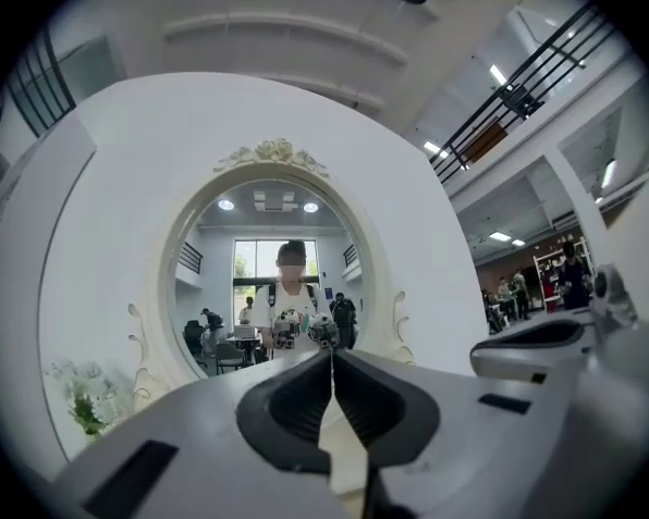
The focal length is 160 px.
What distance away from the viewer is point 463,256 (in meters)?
0.617

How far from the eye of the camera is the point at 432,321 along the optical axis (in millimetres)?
429

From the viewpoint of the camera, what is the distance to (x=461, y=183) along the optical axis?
6.570 feet

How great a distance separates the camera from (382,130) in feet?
2.541

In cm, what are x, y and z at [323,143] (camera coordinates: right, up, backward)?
(-0.4, 41.5, -51.7)

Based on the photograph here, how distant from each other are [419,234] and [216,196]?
2.093 ft

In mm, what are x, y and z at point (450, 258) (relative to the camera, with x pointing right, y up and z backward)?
(506, 9, -562)

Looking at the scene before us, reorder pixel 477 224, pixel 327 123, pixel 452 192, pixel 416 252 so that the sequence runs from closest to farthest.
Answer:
pixel 416 252 → pixel 327 123 → pixel 452 192 → pixel 477 224

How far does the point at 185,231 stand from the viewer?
1.024 feet

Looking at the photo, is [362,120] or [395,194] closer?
[395,194]

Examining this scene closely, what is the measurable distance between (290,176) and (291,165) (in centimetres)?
3.1

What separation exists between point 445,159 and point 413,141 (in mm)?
2158

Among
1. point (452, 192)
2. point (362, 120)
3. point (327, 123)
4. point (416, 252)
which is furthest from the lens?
point (452, 192)

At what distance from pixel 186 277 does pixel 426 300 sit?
0.632m

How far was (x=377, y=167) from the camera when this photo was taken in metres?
0.577

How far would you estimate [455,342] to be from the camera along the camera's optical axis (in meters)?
0.439

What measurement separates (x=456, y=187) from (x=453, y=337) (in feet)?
9.048

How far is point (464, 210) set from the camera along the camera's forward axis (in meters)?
2.172

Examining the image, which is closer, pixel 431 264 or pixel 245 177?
pixel 245 177

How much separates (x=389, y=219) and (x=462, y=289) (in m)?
0.432

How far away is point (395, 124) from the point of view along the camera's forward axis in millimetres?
3244

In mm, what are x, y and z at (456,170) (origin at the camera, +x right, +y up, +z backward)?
(2300, 1602, -2204)

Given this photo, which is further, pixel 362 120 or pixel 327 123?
pixel 362 120
